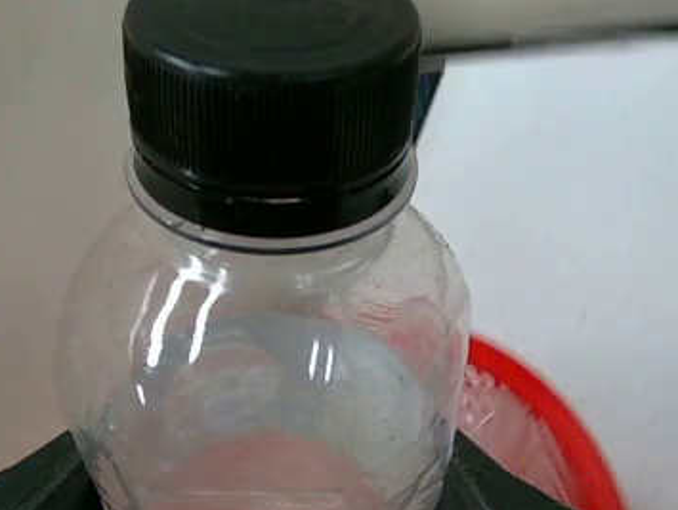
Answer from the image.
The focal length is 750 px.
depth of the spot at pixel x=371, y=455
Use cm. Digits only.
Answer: 9
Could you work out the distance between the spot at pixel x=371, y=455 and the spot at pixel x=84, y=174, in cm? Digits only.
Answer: 46
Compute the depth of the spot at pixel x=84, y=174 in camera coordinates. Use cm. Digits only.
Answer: 51
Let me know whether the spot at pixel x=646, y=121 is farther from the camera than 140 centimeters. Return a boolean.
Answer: False
